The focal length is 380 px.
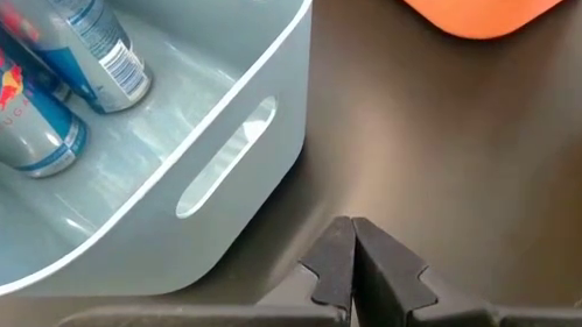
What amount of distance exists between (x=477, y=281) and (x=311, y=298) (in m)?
0.180

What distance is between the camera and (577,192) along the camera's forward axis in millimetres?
216

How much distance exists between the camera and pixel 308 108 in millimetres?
273

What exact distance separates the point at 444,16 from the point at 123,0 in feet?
0.832

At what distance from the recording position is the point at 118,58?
0.263 meters

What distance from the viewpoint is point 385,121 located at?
0.848 feet

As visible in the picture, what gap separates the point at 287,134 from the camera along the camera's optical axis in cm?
20.3

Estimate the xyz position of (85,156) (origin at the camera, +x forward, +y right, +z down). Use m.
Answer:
(0.280, -0.146, -0.005)

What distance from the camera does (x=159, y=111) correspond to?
0.290m

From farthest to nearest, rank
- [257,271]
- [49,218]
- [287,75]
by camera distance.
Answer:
[49,218] > [257,271] > [287,75]

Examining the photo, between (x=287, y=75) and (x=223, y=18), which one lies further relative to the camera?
(x=223, y=18)

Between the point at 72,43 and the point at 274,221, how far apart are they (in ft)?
0.544

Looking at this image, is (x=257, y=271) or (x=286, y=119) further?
(x=257, y=271)

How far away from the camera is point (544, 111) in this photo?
9.60 inches

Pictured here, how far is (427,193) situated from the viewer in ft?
0.756

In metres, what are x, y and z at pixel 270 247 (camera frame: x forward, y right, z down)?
(0.231, -0.012, 0.051)

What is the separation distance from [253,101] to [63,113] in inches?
7.04
